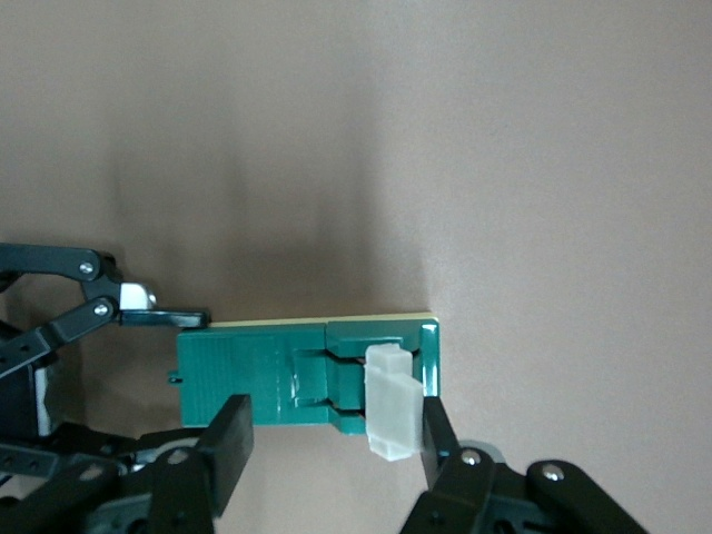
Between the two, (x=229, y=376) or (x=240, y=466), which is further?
(x=229, y=376)

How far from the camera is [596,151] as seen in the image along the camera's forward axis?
0.218 m

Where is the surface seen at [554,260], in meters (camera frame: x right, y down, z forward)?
(0.100, -0.004, 0.220)

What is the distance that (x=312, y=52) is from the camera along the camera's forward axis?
21.6 centimetres

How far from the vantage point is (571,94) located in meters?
0.217

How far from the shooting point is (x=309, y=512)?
224 millimetres

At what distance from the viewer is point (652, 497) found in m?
0.225

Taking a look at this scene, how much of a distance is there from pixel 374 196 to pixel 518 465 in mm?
159

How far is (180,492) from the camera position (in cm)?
9.5

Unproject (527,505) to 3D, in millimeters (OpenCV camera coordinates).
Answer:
(40, 56, 101)

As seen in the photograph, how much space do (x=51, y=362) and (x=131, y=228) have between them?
71 mm

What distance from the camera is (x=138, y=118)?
0.710ft

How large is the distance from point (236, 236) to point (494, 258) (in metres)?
0.132

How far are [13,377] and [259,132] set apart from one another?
153 millimetres

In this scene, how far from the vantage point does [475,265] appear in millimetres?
220

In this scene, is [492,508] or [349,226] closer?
[492,508]
